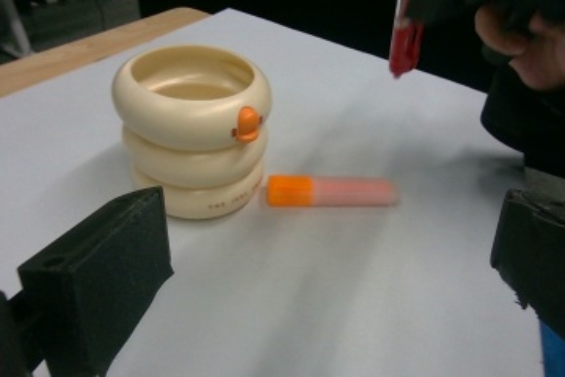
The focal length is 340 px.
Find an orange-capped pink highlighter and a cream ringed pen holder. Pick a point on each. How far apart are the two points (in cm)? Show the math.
Orange-capped pink highlighter: at (294, 190), depth: about 27.8 cm
Cream ringed pen holder: at (190, 90), depth: about 26.6 cm
Offset across the image: about 11.3 cm
Depth offset = 27.8 - 26.6 = 1.2 cm
Straight-line distance = sqrt(offset across the image^2 + depth offset^2) = sqrt(11.3^2 + 1.2^2) = 11.4 cm
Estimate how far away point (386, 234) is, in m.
0.28
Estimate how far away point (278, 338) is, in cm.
20.6
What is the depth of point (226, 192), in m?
0.24
